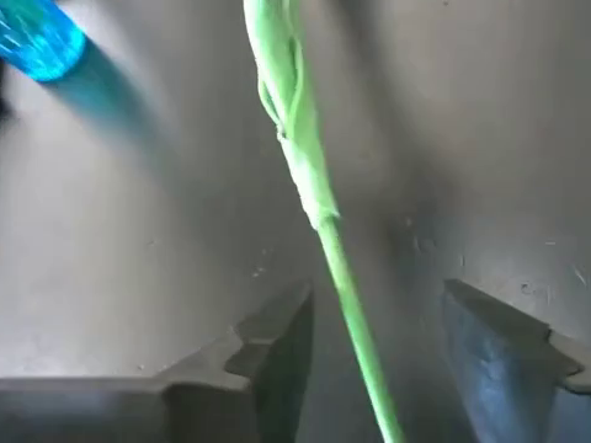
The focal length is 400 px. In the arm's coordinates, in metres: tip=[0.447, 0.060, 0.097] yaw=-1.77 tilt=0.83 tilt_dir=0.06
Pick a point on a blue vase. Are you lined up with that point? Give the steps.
Blue vase: pixel (22, 28)
Where the gripper would land if lowered straight down: (417, 344)
Offset right in the picture ≈ -0.272 m
Offset up in the picture ≈ 0.236 m
Picture right, in the arm's axes = (cos(yaw), sin(yaw)) = (cos(-1.77), sin(-1.77)) = (-0.198, -0.980)
Picture up, in the arm's axes = (-sin(yaw), cos(yaw)) = (0.980, -0.198)
Move = offset right * picture right + offset up * picture up = -0.272 * (-0.198, -0.980) + 0.236 * (0.980, -0.198) = (0.285, 0.220) m
Goal = tip + move = (0.447, 0.060) + (0.285, 0.220) = (0.732, 0.280) m
Distance to move = sqrt(0.285^2 + 0.220^2) = 0.360 m
Lined up (within 0.02 m)? 0.360 >= 0.02, so no
